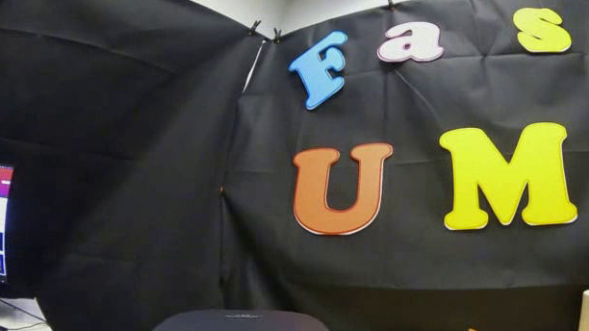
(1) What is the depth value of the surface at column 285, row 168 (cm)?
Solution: It's about 104.0cm away.
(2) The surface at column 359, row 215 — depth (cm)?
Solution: That's 82.0cm.
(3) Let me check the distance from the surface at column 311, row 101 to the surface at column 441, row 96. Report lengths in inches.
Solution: They're about 18.6in apart.
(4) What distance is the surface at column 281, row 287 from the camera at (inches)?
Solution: It's 34.8in away.
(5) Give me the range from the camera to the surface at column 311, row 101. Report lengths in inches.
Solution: It's about 43.4in away.
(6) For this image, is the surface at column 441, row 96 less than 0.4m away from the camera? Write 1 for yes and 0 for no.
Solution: 0
